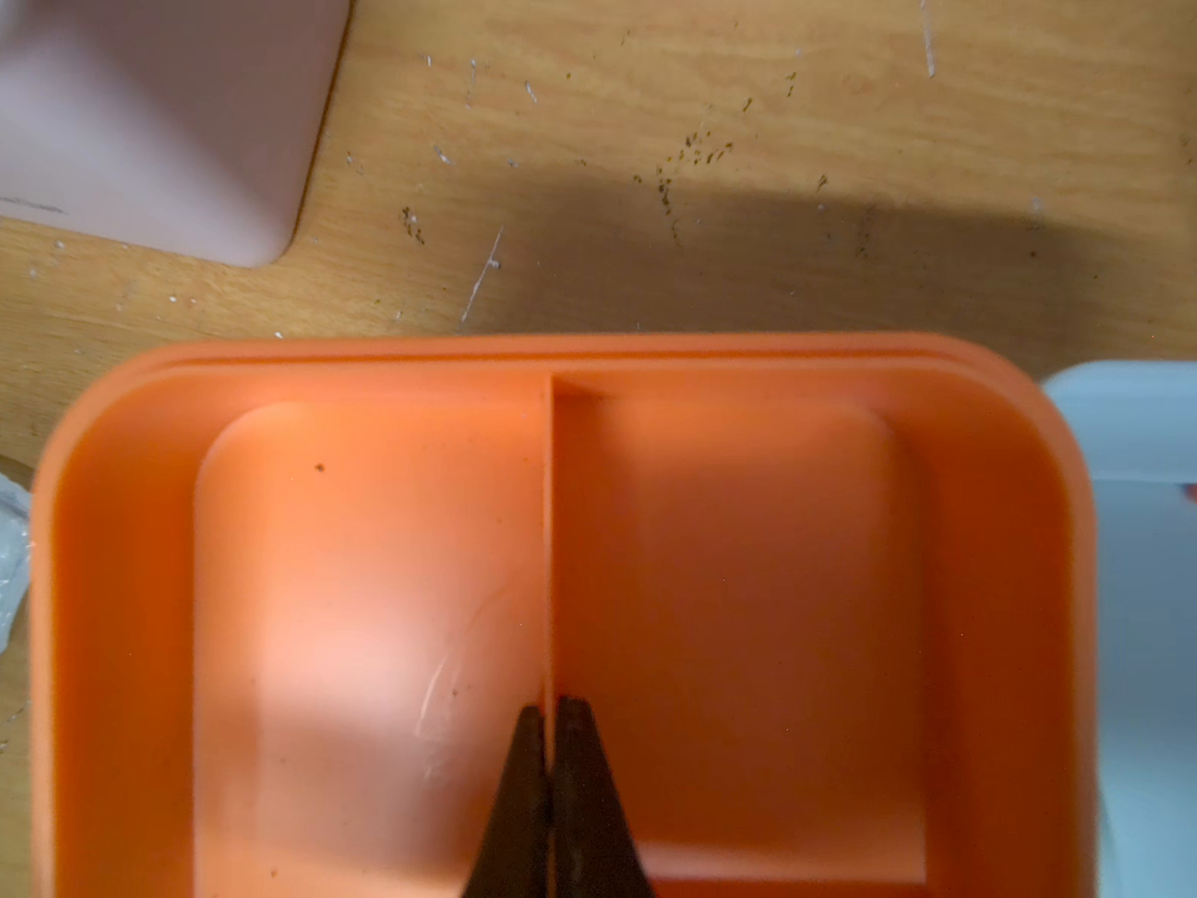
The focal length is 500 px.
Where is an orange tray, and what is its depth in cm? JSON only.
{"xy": [355, 583], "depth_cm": 11.2}
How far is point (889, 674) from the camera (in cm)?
11.0
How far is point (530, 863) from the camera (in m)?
0.062
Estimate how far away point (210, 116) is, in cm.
17.2
